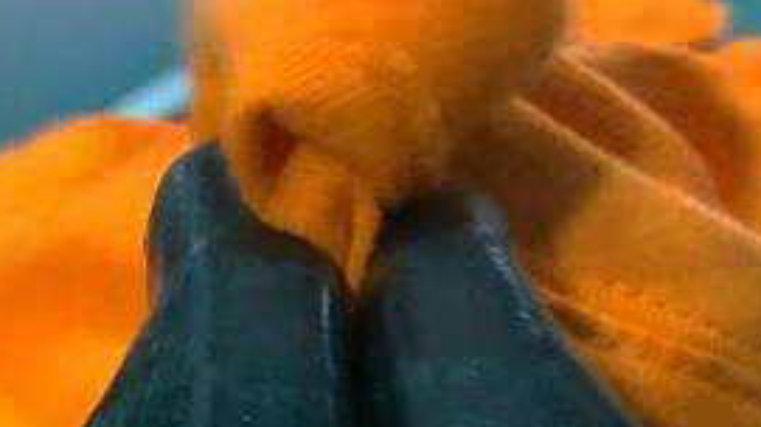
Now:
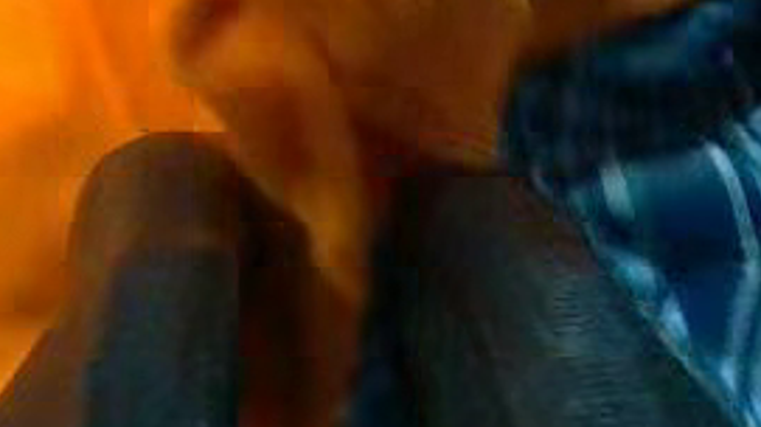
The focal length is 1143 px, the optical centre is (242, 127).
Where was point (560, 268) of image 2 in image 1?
on the gripper
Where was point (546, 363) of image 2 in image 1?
on the gripper
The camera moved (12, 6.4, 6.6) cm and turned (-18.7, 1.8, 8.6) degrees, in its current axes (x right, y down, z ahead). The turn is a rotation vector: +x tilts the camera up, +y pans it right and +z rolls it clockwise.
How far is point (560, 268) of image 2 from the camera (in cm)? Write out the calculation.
Same point in image 1: it moves with the camera, so can't triangulate
Estimated depth ≈ 7.1 cm
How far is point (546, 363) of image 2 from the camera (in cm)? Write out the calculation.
Same point in image 1: it moves with the camera, so can't triangulate
Estimated depth ≈ 6.5 cm
